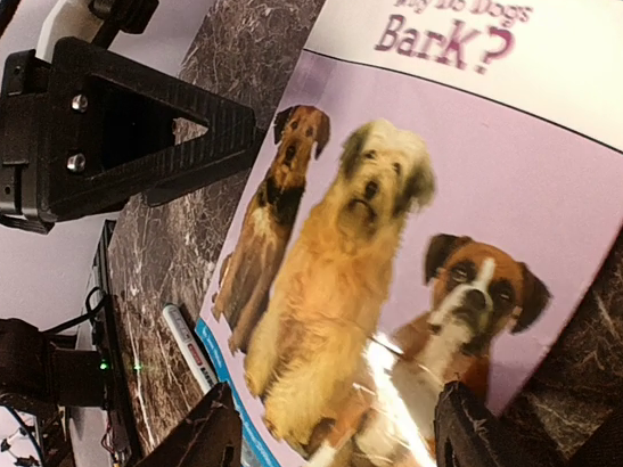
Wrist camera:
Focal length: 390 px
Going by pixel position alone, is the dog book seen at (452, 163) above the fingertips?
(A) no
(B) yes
B

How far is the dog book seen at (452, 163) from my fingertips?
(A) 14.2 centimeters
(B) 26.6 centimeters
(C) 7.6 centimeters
C

